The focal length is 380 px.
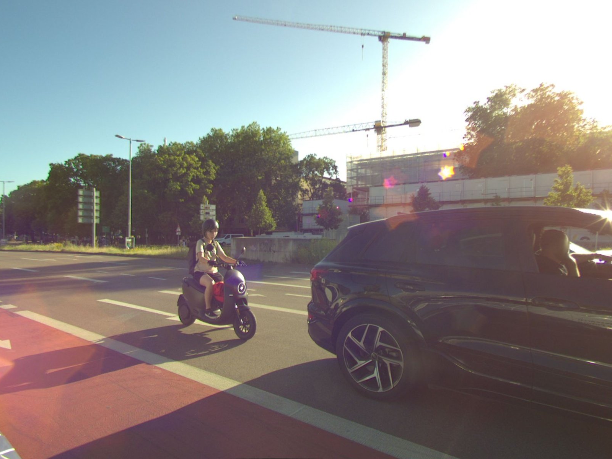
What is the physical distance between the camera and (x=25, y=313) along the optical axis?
686 cm

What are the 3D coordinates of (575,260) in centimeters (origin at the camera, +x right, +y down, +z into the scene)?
(229, 26, 346)

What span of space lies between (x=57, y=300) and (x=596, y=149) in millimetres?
60264

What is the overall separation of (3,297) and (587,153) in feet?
187

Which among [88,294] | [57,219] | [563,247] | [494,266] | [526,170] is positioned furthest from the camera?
[57,219]

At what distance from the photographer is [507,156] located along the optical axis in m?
51.8

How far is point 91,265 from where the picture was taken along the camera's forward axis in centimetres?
1857

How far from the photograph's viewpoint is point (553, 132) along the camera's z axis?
163 ft

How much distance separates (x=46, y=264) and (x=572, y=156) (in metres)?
56.1

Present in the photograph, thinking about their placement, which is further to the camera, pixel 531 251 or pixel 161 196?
pixel 161 196

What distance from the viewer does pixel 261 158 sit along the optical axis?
7821 centimetres

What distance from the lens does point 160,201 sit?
71353 millimetres

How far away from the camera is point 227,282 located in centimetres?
585

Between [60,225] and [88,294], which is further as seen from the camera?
[60,225]

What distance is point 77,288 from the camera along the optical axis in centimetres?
1033

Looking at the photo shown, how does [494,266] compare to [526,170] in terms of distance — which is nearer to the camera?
[494,266]

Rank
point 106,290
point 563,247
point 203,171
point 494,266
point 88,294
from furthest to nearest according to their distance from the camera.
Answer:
point 203,171
point 106,290
point 88,294
point 563,247
point 494,266

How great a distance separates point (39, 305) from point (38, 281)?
17.1 feet

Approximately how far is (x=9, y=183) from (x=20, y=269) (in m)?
39.8

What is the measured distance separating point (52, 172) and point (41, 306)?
275ft

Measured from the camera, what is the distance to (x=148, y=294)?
937 centimetres

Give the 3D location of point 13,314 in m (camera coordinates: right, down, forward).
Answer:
(-5.51, 1.56, 6.78)

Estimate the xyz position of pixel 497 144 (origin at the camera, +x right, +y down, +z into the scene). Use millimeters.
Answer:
(26217, -11373, 54773)
